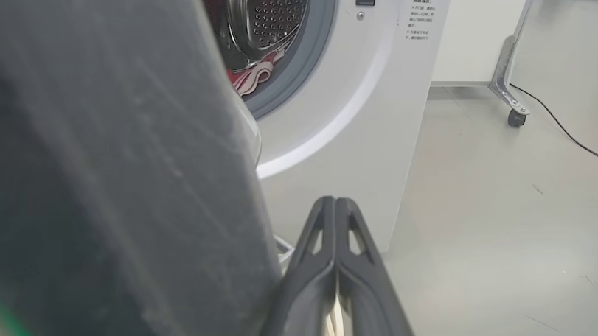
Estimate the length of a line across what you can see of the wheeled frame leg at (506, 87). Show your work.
Real size ≈ 24.0 cm
Edge pixels: (500, 54), (514, 127)
Size in the image = √((514 - 500)² + (127 - 54)²) = 74 px
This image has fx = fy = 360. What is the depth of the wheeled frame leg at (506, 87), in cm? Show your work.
Depth = focal length × real size / size in the image = 360 × 24.0 / 74 = 116.8 cm
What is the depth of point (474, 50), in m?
1.099
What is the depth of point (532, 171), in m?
0.943
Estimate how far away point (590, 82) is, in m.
1.435
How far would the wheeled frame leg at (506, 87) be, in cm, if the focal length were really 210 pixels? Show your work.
Depth = focal length × real size / size in the image = 210 × 24.0 / 74 = 68.1 cm
